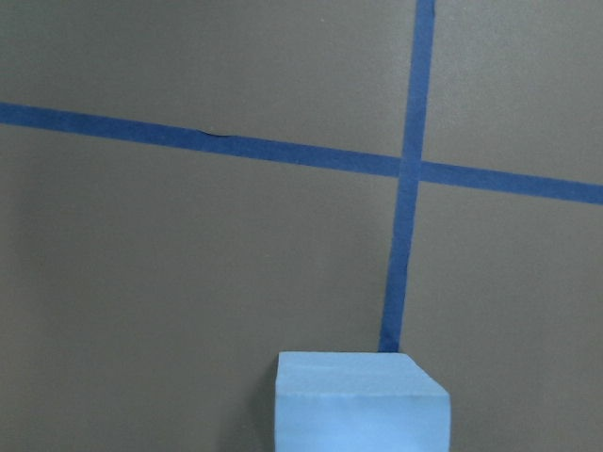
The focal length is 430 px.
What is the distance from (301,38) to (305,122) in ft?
0.136

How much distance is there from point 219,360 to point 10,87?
0.526 feet

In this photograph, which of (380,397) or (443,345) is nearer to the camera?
(380,397)

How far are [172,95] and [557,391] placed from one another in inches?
9.11

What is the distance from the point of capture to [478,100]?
21.3 cm

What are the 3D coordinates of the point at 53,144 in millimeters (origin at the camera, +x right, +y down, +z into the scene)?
(-115, -37, 202)

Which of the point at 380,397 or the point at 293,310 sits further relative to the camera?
the point at 293,310

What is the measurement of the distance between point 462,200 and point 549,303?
66 millimetres

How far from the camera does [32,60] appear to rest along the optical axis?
20.4 centimetres

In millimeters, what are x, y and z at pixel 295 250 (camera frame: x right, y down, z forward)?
(-3, 12, 204)

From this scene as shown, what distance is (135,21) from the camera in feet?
0.678

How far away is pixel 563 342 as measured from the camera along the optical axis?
0.209 meters

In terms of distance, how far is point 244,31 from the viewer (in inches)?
8.21

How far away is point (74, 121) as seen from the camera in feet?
0.663

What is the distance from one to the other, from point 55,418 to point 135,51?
17.3cm

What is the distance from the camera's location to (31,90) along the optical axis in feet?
0.665

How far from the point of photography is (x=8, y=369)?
0.641 feet

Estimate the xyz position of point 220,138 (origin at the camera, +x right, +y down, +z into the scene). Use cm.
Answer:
(-3.8, -4.0, 20.5)

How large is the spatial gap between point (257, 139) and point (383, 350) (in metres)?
0.116

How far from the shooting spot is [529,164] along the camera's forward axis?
0.697 ft
